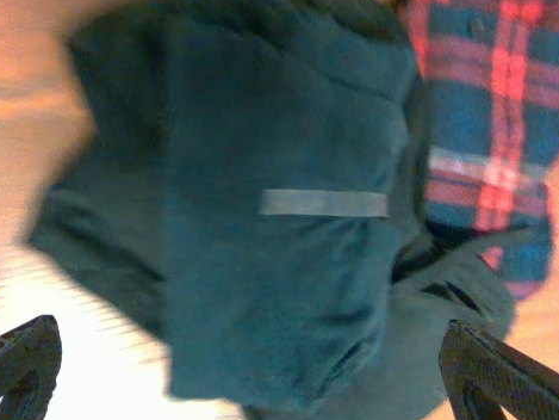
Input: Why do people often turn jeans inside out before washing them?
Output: It helps keep the outside from fading and wearing.
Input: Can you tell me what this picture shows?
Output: A blurry close-up looks down on dark teal fabric lying in a heap beside red and navy plaid cloth, with two dark gripper tips at the lower edges.
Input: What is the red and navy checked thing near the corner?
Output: A piece of plaid fabric
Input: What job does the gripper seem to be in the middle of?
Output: It seems to be handling or folding clothes on a light surface.
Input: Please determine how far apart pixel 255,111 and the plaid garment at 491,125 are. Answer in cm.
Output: 17.3 centimeters
